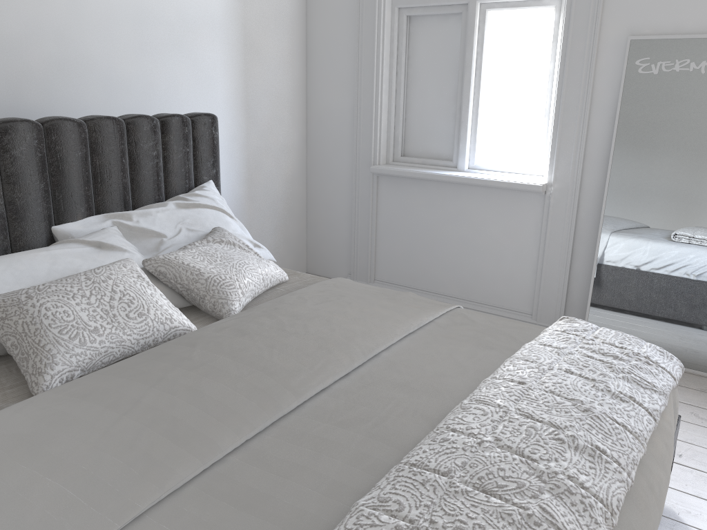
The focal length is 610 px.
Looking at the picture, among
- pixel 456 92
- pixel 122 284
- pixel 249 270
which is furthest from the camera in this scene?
pixel 456 92

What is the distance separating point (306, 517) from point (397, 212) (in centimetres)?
289

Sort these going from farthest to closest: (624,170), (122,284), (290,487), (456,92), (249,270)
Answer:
(456,92) → (624,170) → (249,270) → (122,284) → (290,487)

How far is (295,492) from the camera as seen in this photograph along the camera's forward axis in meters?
1.17

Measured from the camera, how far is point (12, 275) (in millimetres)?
1914

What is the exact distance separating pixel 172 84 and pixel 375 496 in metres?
2.66

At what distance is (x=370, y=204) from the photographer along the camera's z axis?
3936 millimetres

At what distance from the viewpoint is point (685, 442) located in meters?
2.36

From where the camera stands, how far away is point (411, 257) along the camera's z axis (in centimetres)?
388

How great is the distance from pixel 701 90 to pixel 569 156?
648 mm

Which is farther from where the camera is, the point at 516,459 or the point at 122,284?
the point at 122,284

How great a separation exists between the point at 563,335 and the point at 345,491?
0.94 m

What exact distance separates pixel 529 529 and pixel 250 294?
1.36 metres

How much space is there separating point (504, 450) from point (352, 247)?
2935mm

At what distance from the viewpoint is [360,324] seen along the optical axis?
187 cm

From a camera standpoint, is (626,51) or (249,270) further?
(626,51)

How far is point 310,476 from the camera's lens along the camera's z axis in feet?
3.98

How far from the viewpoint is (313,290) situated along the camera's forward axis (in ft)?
7.22

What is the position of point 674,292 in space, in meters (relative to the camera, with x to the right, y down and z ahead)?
(1.55, 0.14, 2.95)

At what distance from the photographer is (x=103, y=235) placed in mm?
2217

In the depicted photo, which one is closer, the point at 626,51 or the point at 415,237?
the point at 626,51

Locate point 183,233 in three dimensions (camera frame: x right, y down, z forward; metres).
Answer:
(-0.68, -0.12, 2.46)

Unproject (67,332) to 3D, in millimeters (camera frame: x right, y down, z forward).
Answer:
(-755, 185, 1616)
